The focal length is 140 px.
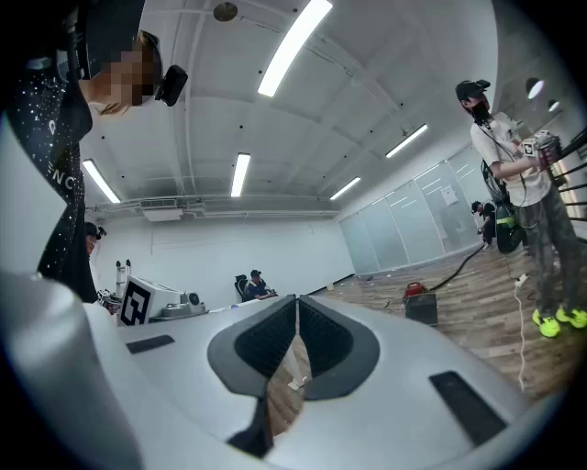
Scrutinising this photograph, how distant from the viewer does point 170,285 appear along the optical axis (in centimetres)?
278.2

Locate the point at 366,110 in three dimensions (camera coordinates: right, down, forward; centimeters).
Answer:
(172.5, -293.2, 249.0)

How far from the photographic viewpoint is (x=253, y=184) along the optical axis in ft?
14.313

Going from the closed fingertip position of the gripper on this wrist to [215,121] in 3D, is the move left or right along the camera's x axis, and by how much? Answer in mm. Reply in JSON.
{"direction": "left", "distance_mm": 1526}

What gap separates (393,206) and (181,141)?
6051 mm

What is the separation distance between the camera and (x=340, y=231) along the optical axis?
616.7cm

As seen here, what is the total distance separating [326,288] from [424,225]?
3.888 m

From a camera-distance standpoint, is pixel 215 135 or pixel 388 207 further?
pixel 388 207

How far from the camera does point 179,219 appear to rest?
11.219ft

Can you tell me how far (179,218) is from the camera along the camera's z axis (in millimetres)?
3163

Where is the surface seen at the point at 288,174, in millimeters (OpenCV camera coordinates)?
(-212, -1848, 4298)

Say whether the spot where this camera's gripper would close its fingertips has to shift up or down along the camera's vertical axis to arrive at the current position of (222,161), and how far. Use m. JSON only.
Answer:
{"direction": "up", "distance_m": 1.827}

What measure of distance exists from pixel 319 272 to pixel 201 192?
191.59 inches

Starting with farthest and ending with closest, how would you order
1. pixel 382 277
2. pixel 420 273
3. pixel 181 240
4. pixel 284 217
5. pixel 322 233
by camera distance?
pixel 322 233 → pixel 284 217 → pixel 382 277 → pixel 181 240 → pixel 420 273

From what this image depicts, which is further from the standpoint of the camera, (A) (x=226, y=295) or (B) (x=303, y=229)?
(B) (x=303, y=229)

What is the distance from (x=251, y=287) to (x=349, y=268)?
170.80 inches

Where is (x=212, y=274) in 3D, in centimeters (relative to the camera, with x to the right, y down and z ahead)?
(-227.4, 118.5, 340.0)

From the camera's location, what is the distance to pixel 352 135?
10.671ft

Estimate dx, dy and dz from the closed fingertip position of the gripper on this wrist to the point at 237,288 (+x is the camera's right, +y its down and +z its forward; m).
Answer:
(-1.454, 1.381, 3.102)

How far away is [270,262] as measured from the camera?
168.67 inches

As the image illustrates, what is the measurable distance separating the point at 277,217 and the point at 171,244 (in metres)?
3.372

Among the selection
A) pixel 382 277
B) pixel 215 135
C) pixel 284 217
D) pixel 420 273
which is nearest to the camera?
pixel 215 135

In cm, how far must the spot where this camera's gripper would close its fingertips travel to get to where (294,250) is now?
475.5

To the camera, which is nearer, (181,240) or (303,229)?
(181,240)

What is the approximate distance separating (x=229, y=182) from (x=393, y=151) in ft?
15.058

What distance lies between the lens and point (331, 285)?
14.938 ft

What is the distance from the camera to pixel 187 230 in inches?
135.87
